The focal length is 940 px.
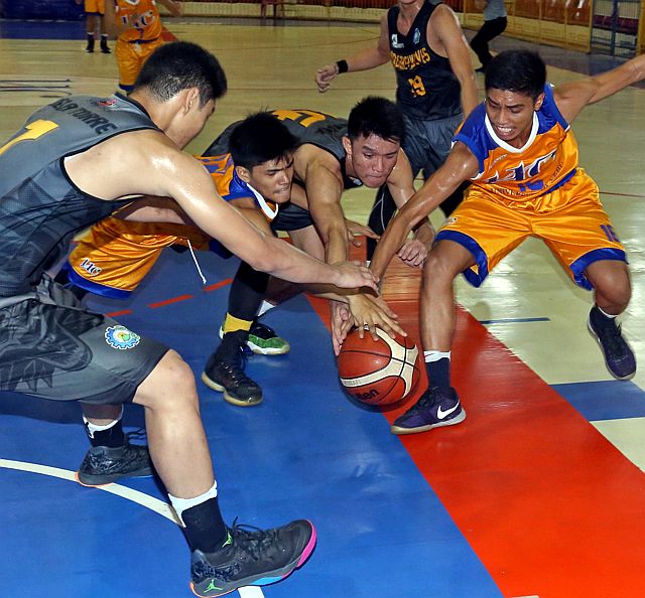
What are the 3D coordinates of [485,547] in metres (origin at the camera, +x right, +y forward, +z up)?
(0.61, 3.53, -0.93)

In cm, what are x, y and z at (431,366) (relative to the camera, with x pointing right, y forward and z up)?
(52, 449, -32)

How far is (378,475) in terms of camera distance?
4.06 meters

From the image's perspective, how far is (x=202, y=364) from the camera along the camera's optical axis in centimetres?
521

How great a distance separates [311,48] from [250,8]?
32.3 ft

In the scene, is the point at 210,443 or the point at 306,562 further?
the point at 210,443

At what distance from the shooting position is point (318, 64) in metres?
18.7

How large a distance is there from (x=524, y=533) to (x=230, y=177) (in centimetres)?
222

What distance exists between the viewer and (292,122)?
204 inches

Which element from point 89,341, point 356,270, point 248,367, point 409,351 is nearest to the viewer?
point 89,341

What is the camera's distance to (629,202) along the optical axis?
8469 millimetres

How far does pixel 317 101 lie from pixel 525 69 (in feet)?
32.2

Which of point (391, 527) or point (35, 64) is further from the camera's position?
point (35, 64)

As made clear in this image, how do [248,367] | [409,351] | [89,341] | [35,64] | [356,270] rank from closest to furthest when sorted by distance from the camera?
[89,341] < [356,270] < [409,351] < [248,367] < [35,64]

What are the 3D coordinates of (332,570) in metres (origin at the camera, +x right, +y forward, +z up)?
(0.03, 3.40, -0.98)

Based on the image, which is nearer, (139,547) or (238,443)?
(139,547)

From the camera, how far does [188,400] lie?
3148mm

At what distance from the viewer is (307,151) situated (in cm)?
491

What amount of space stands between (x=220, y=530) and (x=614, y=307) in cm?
261

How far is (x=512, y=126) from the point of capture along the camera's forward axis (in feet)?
14.7

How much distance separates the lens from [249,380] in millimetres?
4824

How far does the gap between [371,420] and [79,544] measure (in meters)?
1.59

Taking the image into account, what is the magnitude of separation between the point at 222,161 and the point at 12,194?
6.39 feet
